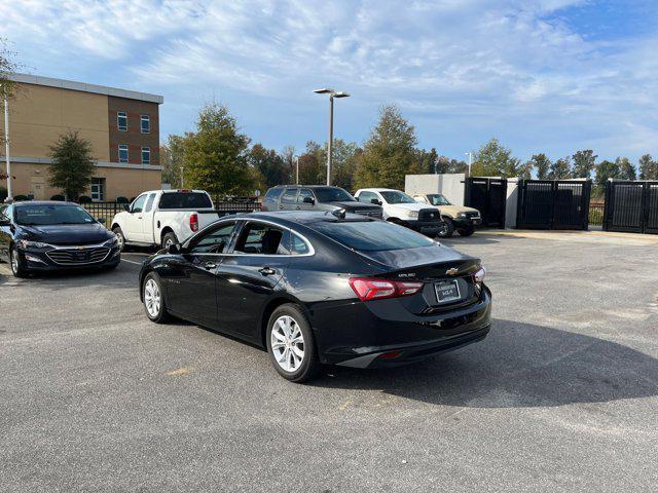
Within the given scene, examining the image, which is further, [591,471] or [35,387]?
[35,387]

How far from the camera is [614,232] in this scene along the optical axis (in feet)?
82.9

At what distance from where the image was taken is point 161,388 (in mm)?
4656

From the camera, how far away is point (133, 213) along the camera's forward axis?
14.7 metres

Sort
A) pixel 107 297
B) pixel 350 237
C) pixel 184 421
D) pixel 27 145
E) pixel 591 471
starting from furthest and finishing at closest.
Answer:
pixel 27 145, pixel 107 297, pixel 350 237, pixel 184 421, pixel 591 471

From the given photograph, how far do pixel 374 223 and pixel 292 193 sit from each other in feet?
38.2

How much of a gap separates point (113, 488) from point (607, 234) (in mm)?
25313

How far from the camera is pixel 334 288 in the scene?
4.41 m

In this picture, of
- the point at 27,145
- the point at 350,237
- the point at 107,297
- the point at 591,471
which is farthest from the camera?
the point at 27,145

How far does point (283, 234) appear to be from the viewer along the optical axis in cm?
520

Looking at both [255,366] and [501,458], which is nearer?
[501,458]

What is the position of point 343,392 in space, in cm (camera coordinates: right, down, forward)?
(13, 126, 458)

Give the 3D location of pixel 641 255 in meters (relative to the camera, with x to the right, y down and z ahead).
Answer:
(9.45, 0.26, 16.09)

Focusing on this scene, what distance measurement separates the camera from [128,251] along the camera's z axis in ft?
51.4

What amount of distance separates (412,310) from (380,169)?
3730 cm

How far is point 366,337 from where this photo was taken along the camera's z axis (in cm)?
424

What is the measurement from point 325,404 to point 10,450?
2231mm

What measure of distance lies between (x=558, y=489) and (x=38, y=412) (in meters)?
3.74

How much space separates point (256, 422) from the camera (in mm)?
3973

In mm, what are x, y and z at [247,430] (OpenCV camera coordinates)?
(-589, 1331, 3834)

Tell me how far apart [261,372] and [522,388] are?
7.83 ft

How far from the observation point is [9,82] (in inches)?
530

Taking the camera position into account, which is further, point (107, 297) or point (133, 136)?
point (133, 136)
